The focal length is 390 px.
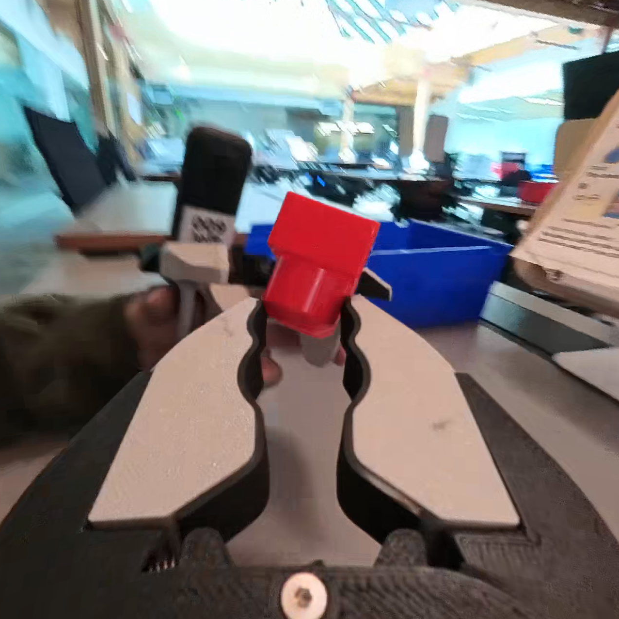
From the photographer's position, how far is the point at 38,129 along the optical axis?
3.617ft

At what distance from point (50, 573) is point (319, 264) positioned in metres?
0.097

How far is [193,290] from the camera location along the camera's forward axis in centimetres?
17.8

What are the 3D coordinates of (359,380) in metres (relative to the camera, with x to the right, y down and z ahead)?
(0.013, 0.018, 0.097)

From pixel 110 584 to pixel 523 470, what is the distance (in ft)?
0.227

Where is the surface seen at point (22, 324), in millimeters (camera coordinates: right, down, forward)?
(-204, 12, 275)

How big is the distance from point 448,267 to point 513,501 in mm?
425

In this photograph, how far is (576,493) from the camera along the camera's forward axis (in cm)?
6.6

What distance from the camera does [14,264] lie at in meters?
3.191

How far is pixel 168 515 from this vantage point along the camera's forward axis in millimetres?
61

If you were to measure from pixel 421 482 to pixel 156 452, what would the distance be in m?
0.049

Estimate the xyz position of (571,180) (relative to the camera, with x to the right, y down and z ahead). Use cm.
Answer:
(25.5, -12.3, 39.0)

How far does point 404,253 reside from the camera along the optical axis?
428mm

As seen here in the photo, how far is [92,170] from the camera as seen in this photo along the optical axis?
1.428m

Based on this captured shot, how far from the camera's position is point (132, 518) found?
2.40 inches

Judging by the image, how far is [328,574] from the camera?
2.00 inches
